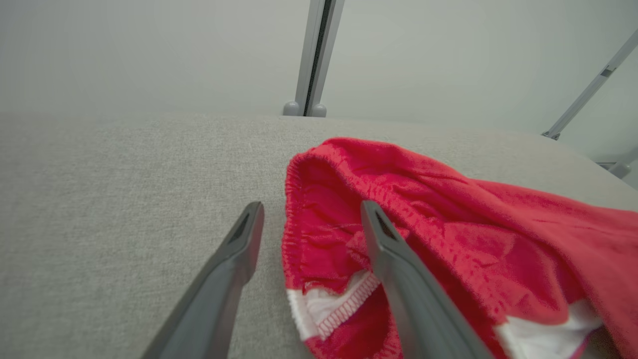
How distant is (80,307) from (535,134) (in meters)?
0.677

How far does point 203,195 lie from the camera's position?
0.169 meters

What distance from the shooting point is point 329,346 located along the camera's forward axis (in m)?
0.108

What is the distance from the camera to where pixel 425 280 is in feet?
0.222

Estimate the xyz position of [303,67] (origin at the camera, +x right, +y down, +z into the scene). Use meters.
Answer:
(-0.036, -0.287, 0.566)

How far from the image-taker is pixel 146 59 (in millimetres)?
468

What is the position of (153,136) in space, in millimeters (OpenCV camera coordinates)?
(-149, -49, 217)

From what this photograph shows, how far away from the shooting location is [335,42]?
0.540m

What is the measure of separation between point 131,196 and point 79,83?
51.7cm

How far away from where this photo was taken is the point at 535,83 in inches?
30.05

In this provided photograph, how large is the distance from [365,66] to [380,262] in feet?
2.026

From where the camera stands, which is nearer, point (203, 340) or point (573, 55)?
point (203, 340)

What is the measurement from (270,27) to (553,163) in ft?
1.828

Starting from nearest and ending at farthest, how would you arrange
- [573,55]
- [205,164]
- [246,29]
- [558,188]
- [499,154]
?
[205,164], [558,188], [499,154], [246,29], [573,55]

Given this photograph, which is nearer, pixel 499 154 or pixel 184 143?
pixel 184 143

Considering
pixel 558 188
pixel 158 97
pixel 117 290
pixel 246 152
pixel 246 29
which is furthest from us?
pixel 158 97

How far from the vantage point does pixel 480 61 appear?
66.1 centimetres

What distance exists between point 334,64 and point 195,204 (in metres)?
0.529

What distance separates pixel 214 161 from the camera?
20.1 centimetres

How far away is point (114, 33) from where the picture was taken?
42.5cm

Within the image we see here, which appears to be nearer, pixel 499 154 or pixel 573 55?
pixel 499 154

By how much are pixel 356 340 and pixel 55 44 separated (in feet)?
2.190

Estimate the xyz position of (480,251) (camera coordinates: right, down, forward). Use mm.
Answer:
(76, 29, 115)
